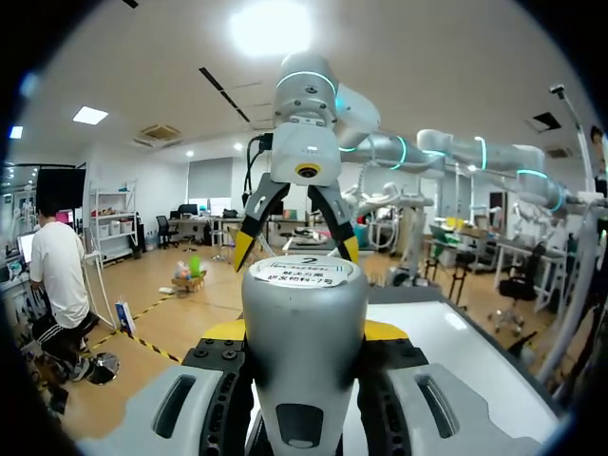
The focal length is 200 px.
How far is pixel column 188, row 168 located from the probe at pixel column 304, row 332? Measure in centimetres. They're about 655 cm apart.
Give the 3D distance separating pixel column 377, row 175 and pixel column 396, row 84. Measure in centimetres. ~293 cm
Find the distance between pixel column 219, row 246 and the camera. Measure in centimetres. The camera is 444 cm from pixel column 219, row 246.
